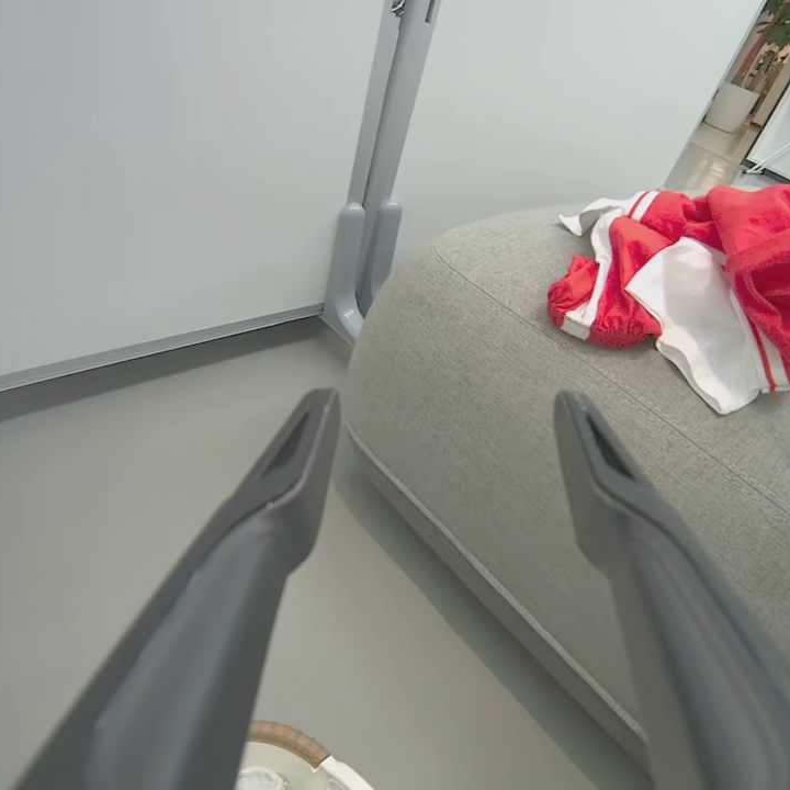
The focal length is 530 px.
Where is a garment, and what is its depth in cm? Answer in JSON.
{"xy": [746, 275], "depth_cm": 34.2}
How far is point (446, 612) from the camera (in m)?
0.568
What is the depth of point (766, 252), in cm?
33.7
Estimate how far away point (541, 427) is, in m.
0.404
